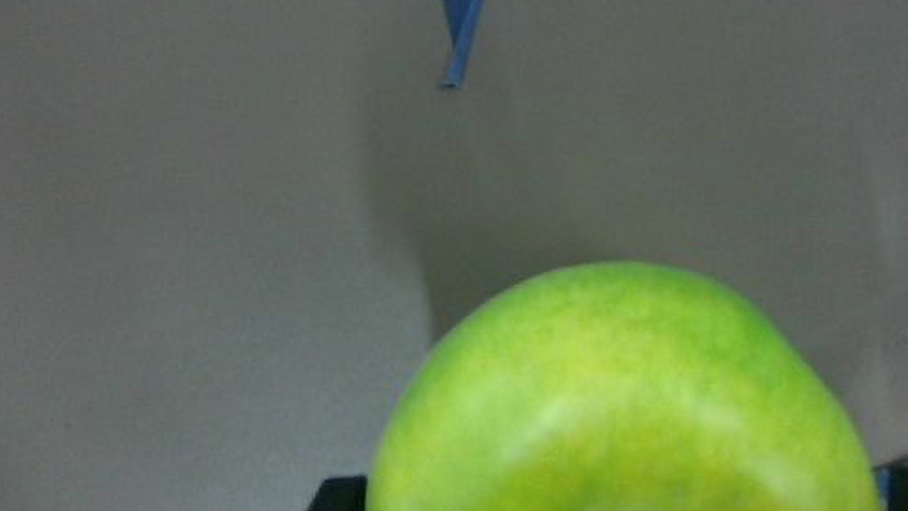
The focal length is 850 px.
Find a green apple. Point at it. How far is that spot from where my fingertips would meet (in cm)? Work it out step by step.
Where the fingertips would meet: at (624, 489), depth ≈ 16.0 cm
Green apple: at (613, 449), depth ≈ 12.2 cm
Forward = object depth − fingertip depth = 12.2 − 16.0 = -3.8 cm
Right of the fingertips ≈ -0.4 cm
Down from the fingertips ≈ -1.9 cm
Distance = √(forward² + right² + down²) = √((-3.8)² + (-0.4)² + (-1.9)²) = 4.3 cm
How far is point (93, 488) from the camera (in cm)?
18.2
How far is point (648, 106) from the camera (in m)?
0.168
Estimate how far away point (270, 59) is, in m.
0.170
